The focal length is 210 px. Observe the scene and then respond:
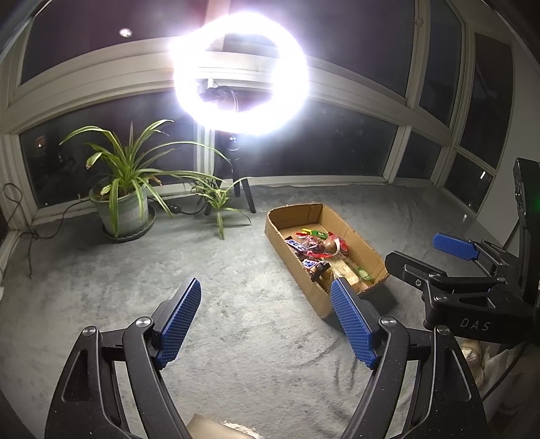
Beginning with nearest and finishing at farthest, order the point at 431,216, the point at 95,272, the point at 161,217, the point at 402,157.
1. the point at 95,272
2. the point at 161,217
3. the point at 431,216
4. the point at 402,157

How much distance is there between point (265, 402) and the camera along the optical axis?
208mm

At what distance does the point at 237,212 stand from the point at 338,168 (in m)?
0.503

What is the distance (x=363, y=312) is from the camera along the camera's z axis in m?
0.084

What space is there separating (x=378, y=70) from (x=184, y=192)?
0.866 meters

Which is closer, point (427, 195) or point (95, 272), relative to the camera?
point (95, 272)

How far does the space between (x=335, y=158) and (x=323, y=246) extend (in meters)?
0.527

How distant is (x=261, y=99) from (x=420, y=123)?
2.768 ft

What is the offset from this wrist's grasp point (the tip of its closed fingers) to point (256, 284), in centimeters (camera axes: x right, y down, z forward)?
(-1.8, 7.8, 24.8)

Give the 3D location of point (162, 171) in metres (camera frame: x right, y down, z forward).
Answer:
(-0.242, -0.123, 0.431)

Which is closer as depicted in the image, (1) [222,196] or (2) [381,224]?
(1) [222,196]

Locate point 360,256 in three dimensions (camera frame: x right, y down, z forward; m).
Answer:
(0.213, 0.073, 0.432)

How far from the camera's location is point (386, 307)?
354mm

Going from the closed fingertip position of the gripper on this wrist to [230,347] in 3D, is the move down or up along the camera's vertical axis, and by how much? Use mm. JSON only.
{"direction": "down", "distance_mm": 152}

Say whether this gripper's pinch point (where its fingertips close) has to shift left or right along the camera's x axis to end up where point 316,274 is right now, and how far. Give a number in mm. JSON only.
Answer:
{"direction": "right", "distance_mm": 81}

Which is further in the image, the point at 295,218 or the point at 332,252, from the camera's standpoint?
the point at 295,218

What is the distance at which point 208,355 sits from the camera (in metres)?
0.257

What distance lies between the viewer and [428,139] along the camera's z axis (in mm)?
911

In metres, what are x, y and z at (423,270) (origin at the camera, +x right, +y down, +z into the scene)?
(0.109, 0.032, 0.112)

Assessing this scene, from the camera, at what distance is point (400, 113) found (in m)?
0.670

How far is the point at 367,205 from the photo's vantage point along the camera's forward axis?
0.705 m

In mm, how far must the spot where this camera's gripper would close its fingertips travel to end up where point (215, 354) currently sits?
218

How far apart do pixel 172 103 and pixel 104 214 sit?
33.3 cm

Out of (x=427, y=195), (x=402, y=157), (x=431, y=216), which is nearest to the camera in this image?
(x=431, y=216)

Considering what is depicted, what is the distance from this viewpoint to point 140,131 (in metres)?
0.458

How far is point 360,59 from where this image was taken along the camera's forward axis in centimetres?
52.6

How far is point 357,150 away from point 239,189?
21.73 inches
